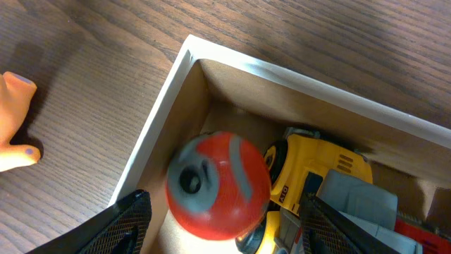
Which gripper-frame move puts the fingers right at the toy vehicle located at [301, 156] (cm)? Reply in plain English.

About 4.4 centimetres to the right, 0.2 centimetres up and 4.0 centimetres forward.

